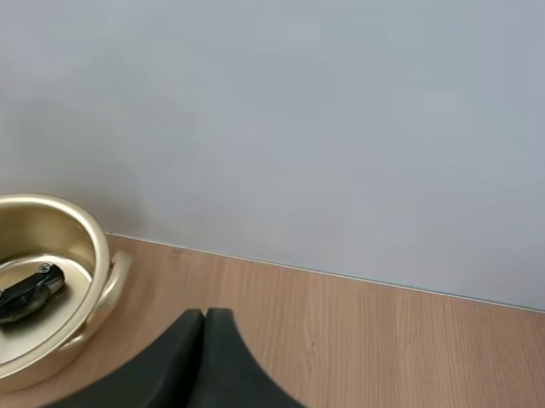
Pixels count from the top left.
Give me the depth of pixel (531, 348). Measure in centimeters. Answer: The depth is 36.9 cm.
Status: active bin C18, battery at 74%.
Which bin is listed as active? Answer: Bin C18
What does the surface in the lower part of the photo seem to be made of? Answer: It seems to be made of wood or a wood-look material.
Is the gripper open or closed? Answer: The gripper looks closed, with its dark fingers together.
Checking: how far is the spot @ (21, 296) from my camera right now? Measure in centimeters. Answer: Approximately 32.6 cm.
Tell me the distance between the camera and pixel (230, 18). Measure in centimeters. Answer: I'd estimate 23.1 cm.
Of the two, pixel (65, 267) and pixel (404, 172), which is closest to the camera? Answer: Pixel (404, 172) is closer.
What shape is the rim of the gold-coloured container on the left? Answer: The rim is round.
